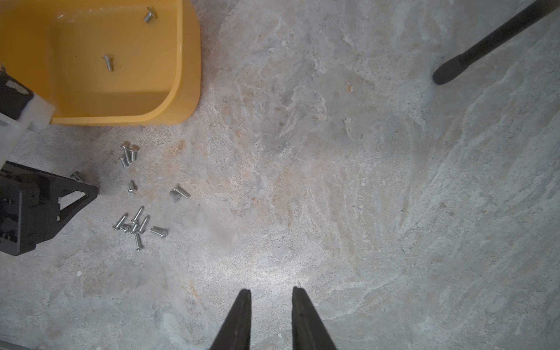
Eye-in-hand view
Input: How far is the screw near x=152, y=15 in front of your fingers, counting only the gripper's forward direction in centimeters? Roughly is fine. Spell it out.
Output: Twenty-five centimetres.
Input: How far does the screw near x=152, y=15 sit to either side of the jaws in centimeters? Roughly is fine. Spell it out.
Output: Left: fifteen centimetres.
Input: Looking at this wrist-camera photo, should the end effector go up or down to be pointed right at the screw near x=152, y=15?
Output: Up.
